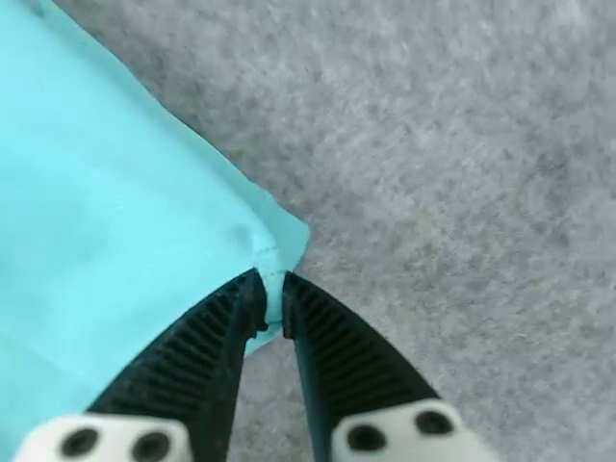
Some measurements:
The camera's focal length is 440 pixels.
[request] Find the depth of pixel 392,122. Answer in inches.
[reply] 7 inches
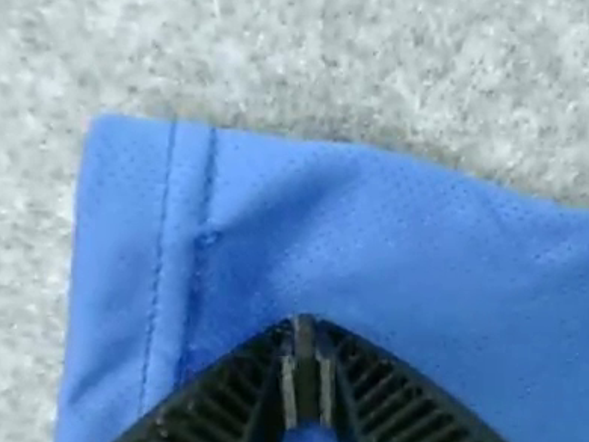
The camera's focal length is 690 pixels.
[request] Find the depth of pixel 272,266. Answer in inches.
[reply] 5 inches
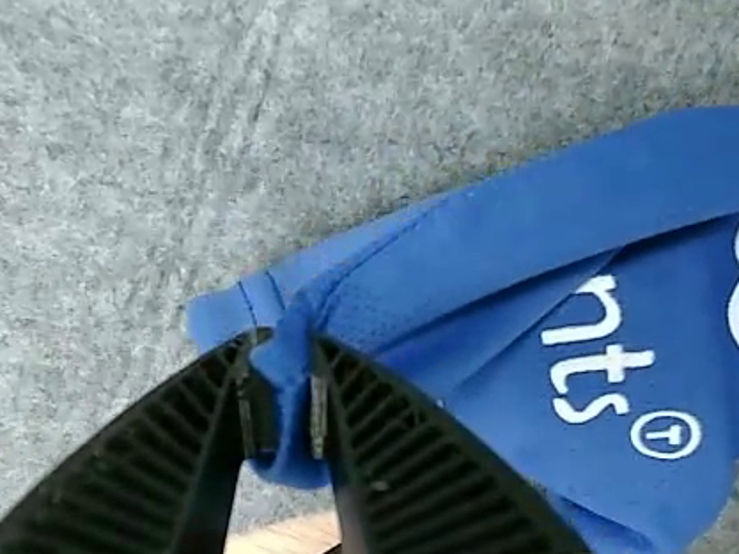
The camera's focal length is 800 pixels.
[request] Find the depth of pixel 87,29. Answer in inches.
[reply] 7 inches
